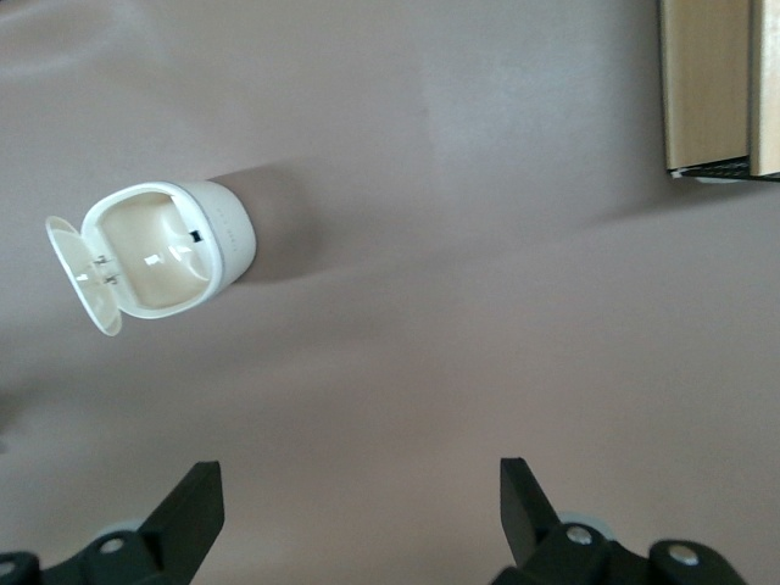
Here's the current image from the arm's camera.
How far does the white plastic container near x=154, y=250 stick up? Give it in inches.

Approximately 7.7 inches.

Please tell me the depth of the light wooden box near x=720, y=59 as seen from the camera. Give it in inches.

Approximately 18.6 inches.

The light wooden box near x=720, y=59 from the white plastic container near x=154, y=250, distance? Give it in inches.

Approximately 24.9 inches.

